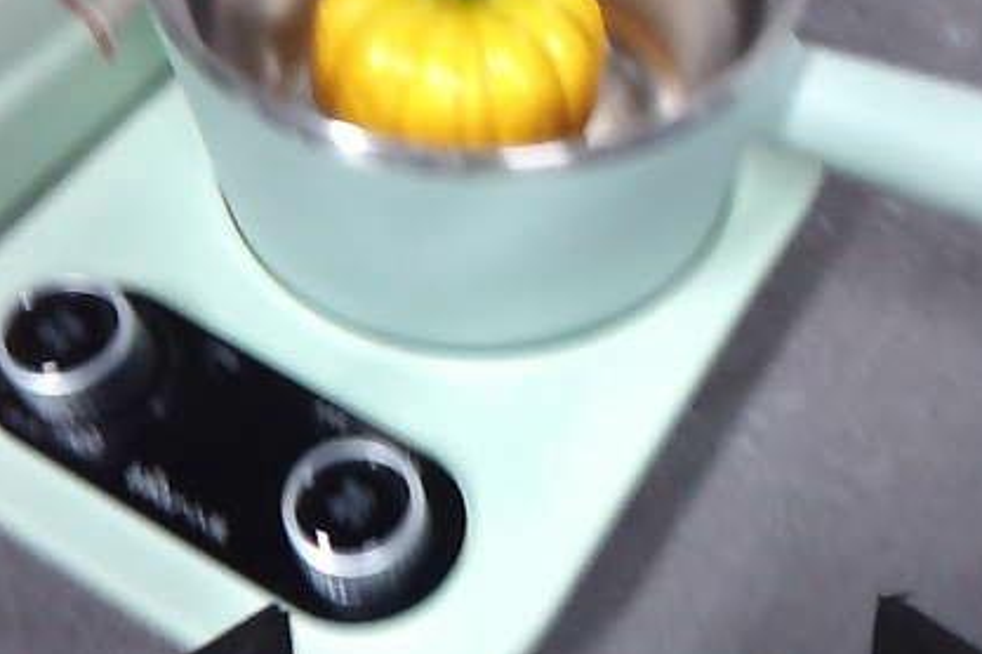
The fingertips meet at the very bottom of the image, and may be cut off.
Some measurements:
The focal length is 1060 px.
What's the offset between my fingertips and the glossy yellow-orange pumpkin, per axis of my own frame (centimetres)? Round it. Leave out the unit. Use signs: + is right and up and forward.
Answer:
-3, 6, 18
